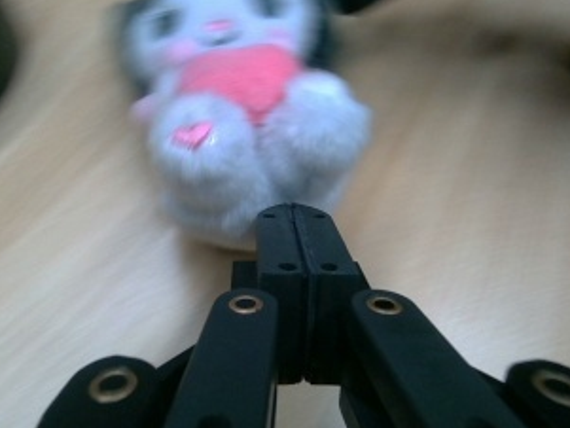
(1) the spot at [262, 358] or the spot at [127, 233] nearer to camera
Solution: The spot at [262, 358]
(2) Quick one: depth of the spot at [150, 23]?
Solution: About 12.2 cm
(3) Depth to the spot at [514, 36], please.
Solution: About 21.5 cm
